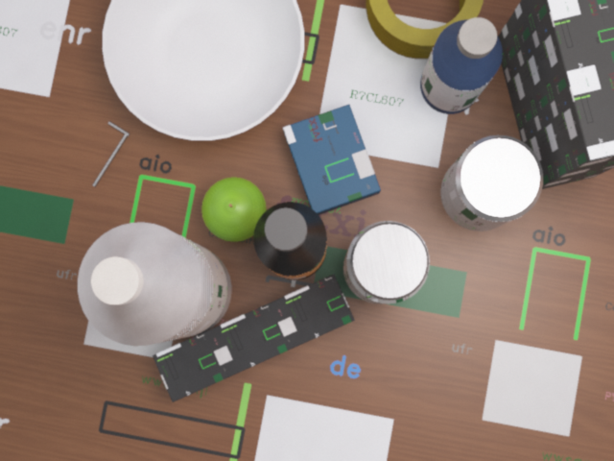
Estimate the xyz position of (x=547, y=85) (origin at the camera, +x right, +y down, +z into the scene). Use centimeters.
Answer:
(19.9, -11.9, 78.3)

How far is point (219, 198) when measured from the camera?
86.0cm

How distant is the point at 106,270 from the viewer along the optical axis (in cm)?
59.7

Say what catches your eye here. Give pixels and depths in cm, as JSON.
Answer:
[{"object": "jar", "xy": [387, 263], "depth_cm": 76.4}, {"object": "bowl", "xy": [202, 61], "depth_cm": 92.0}]

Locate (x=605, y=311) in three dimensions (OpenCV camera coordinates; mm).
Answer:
(283, 77, 899)

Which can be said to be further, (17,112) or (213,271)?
(17,112)

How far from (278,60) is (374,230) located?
0.228 meters

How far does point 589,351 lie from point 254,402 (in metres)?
0.320

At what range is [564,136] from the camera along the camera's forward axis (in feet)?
2.524

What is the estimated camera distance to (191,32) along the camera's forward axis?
92.3cm

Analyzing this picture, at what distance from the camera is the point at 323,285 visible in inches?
34.19

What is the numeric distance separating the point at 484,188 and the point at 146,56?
352 millimetres

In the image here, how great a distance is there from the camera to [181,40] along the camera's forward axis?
922 millimetres

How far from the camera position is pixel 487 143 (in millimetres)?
802

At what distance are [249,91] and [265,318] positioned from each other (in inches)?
8.63

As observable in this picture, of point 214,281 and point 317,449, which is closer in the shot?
point 214,281

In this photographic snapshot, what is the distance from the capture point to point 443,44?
791 mm

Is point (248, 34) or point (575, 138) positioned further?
point (248, 34)
